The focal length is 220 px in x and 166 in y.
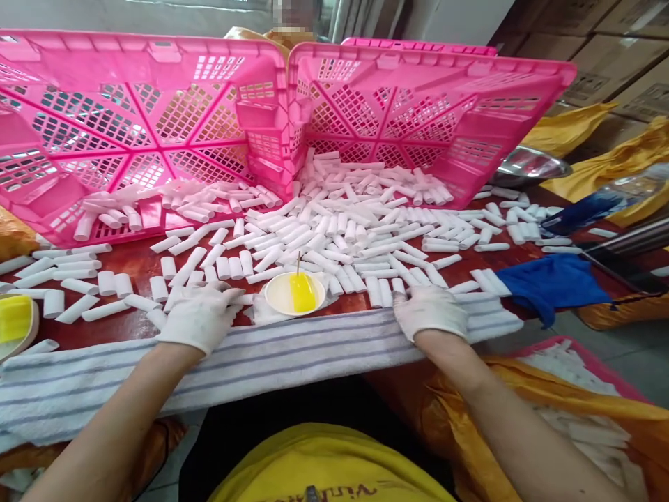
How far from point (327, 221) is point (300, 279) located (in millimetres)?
201

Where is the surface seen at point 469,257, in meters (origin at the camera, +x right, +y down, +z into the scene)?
(0.290, 0.020, 0.548)

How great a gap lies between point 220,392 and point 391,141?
0.800 m

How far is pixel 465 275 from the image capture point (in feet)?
1.662

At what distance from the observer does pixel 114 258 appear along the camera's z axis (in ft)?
1.186

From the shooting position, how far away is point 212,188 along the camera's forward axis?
19.86 inches

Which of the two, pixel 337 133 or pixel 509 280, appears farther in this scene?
pixel 337 133

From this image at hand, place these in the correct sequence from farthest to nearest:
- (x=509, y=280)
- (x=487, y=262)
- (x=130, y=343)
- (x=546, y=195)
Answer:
(x=546, y=195) > (x=487, y=262) > (x=509, y=280) > (x=130, y=343)

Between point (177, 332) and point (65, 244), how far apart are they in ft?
1.189

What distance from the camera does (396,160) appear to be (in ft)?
2.235

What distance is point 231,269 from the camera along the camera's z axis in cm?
37.8

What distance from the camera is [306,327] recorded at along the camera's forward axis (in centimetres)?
33.4

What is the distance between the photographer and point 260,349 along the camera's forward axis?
29.7cm

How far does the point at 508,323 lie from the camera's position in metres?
0.408

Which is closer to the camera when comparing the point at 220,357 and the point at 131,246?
the point at 220,357

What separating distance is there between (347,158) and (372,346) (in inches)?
24.64

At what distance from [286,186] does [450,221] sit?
1.386 feet

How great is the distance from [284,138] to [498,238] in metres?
0.587

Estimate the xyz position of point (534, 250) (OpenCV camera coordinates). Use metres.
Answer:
(0.463, -0.001, 0.616)

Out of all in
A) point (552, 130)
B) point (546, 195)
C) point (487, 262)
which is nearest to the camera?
point (487, 262)

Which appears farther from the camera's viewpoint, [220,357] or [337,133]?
[337,133]

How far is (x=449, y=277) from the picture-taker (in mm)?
492

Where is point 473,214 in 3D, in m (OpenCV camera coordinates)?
(0.354, -0.128, 0.654)
